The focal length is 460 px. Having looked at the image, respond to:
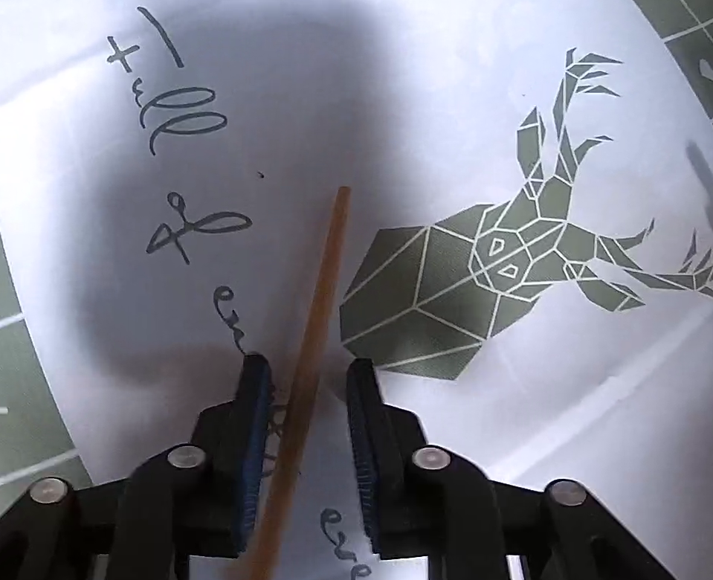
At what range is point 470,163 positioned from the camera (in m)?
0.144

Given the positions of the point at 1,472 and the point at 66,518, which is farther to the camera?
the point at 1,472

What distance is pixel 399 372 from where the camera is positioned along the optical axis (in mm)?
134

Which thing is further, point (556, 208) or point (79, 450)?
point (556, 208)

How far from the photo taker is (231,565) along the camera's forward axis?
116 millimetres

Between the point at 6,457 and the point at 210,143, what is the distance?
121 mm

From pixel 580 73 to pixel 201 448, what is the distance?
186mm

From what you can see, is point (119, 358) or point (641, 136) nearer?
point (119, 358)

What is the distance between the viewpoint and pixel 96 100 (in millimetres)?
128

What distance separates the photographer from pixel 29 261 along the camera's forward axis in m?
0.120

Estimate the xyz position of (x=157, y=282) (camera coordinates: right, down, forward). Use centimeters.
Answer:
(-5.9, -0.2, 12.7)

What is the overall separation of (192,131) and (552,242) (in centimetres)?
12.4

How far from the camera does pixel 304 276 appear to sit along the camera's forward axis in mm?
134

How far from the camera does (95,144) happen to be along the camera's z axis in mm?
127

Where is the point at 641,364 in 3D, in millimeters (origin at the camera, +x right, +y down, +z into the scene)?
(103, 29, 140)

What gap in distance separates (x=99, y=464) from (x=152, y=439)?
21mm

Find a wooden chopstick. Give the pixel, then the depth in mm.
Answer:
(312, 334), 132 mm

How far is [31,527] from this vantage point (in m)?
0.054
